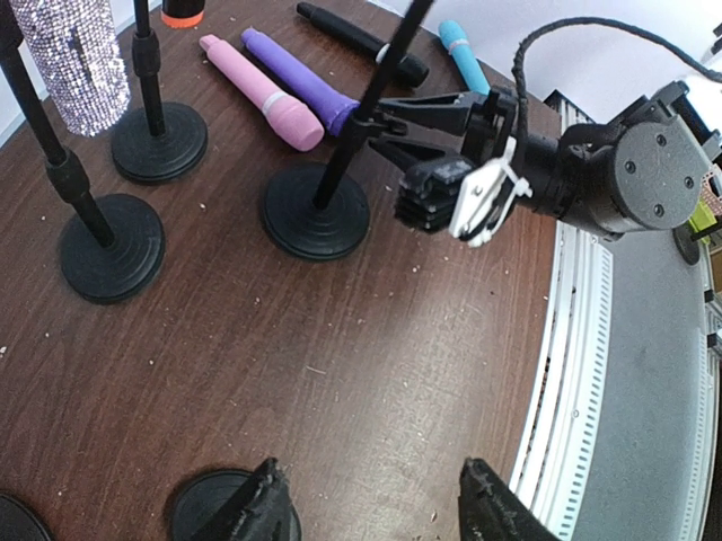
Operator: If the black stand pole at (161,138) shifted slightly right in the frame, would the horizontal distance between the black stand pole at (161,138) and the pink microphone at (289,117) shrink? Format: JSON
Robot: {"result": "yes"}
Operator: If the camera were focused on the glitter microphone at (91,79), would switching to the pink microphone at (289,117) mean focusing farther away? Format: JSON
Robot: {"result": "yes"}
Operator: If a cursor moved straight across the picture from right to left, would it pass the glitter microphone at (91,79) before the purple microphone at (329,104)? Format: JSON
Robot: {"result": "no"}
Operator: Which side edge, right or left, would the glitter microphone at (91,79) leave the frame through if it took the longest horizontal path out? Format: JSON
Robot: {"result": "right"}
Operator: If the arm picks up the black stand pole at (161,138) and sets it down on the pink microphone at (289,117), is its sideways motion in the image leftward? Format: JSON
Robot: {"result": "no"}
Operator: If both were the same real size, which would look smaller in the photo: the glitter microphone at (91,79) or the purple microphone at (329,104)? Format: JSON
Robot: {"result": "the purple microphone"}
